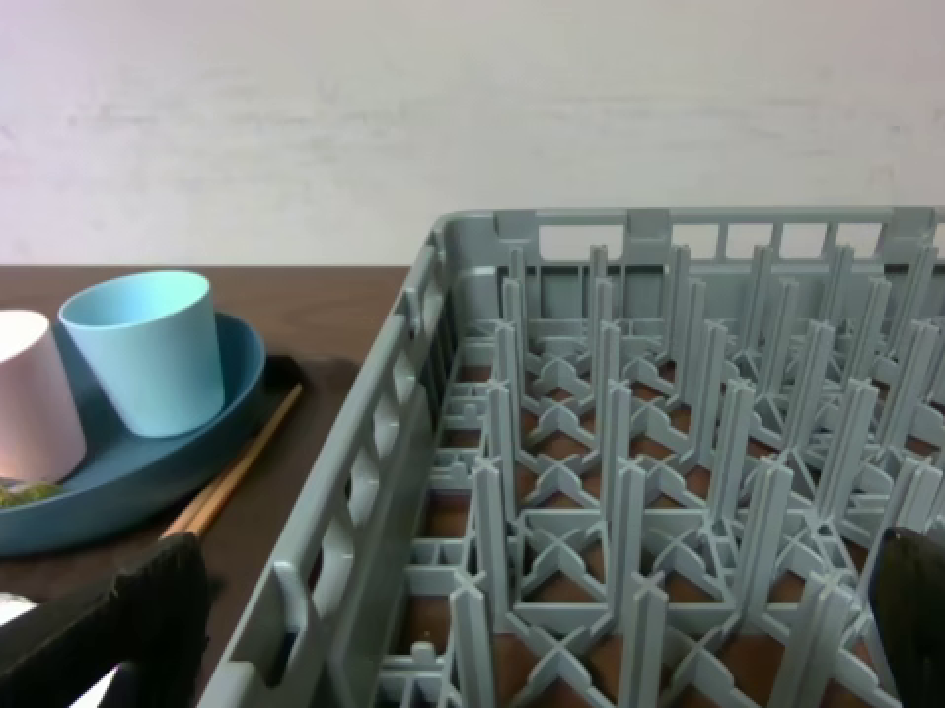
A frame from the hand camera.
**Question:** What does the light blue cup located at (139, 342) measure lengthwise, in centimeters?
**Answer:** 9.7

